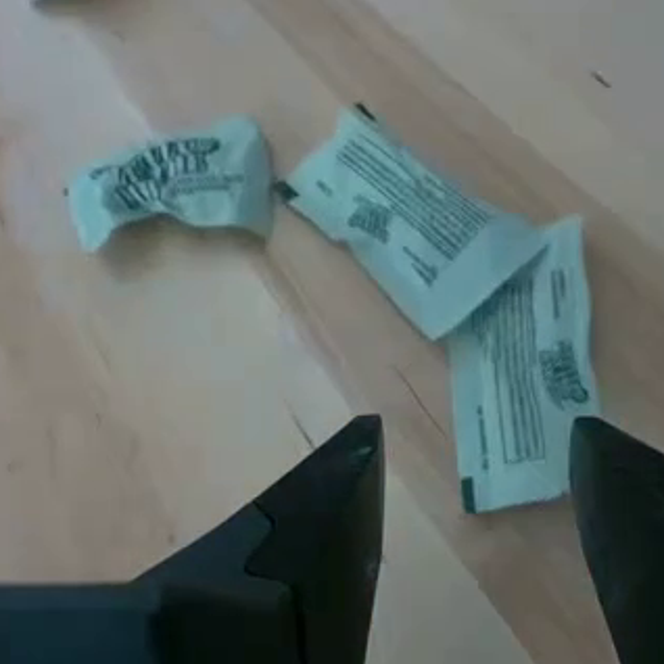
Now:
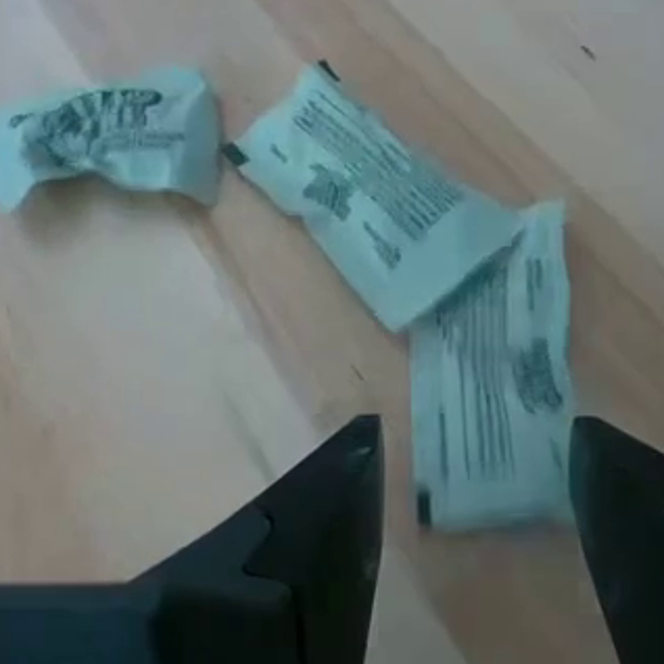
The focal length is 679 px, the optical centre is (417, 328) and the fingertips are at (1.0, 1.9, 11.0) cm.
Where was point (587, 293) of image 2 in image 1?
[607, 298]
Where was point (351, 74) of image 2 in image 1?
[385, 113]
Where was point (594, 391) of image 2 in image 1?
[617, 386]
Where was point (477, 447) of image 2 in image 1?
[513, 440]
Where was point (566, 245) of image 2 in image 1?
[586, 256]
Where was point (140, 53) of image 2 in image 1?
[199, 106]
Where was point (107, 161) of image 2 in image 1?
[176, 204]
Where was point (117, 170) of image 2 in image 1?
[185, 211]
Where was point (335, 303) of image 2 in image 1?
[380, 319]
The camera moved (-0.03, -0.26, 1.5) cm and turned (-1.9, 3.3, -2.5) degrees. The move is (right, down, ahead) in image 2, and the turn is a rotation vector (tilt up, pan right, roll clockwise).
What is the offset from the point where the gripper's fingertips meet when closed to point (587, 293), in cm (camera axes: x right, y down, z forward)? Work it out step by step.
Match in image 1: (607, 298)
Lens distortion: small
Without the rotation = (607, 298) rotated by (1.9, -3.3, 2.5) degrees = (567, 283)
Disparity in x = 567 − 587 = -20 px
Pixels from centre = 567 − 417 = 150 px
Depth = (focal length × move right − pixels from centre × move ahead) / disparity = (679 × (-0.03) − 150 × 1.5) / (-20) = (-20.37 − 225) / (-20) = -245.37 / (-20) = 12.3 cm
Right of the camera = (x − centre x) × depth / focal length = (587 − 417) × 12.3 / 679 = 3.1 cm
Down from the camera = (y − centre y) × depth / focal length = (293 − 328) × 12.3 / 679 = -0.6 cm
Offset = (right, down, depth) − fingertips = (3.1, -0.6, 12.3) − (1.0, 1.9, 11.0) = (2.1, -2.5, 1.3) cm
Is that point where the fingertips would close? no
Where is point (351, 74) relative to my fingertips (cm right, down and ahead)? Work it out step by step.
Match in image 1: (385, 113)
Lens distortion: small, but the parallax is too slight for a reliable depth
Estimated depth ≈ 15.7 cm
Right of the camera = (x − centre x) × depth / focal length = (351 − 417) × 15.7 / 679 = -1.5 cm
Down from the camera = (y − centre y) × depth / focal length = (74 − 328) × 15.7 / 679 = -5.9 cm
Offset = (right, down, depth) − fingertips = (-1.5, -5.9, 15.7) − (1.0, 1.9, 11.0) = (-2.5, -7.8, 4.7) cm
Is that point where the fingertips would close? no
